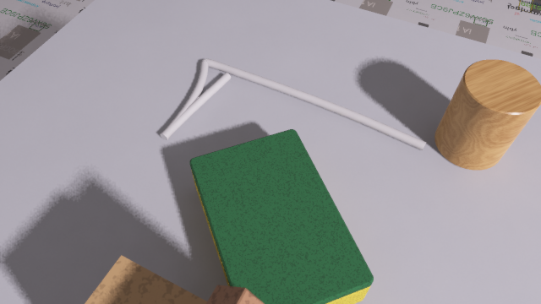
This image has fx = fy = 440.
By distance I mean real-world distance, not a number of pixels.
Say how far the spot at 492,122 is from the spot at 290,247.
0.137 m
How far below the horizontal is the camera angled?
54 deg
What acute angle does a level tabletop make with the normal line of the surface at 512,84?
90 deg
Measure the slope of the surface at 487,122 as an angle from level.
90 deg
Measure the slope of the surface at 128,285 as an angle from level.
0 deg
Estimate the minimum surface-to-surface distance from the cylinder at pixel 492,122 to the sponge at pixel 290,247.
0.094 m
